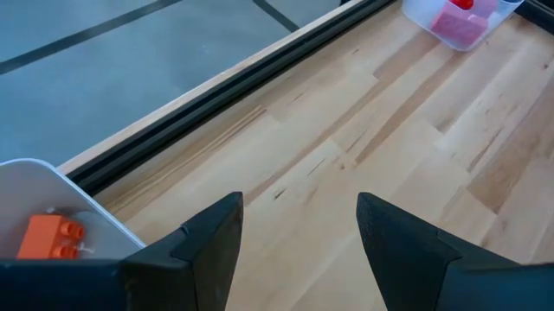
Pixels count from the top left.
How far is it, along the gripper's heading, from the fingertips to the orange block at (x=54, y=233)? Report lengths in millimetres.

72 mm

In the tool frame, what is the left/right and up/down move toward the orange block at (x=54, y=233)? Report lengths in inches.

left: 6.8 in; down: 2.5 in

